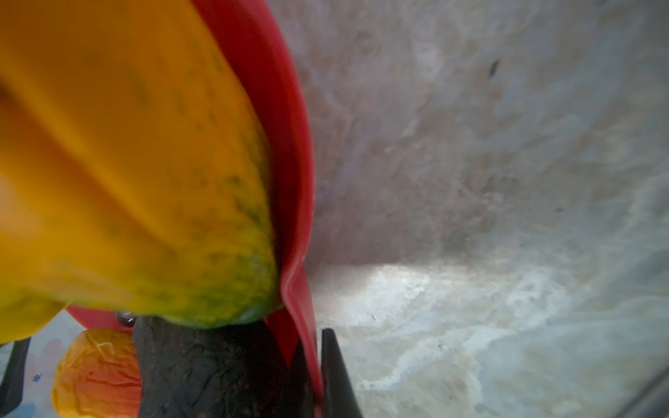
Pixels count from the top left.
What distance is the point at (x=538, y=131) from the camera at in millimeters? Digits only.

72

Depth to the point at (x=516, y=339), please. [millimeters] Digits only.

95

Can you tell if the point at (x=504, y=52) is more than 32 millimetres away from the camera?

yes

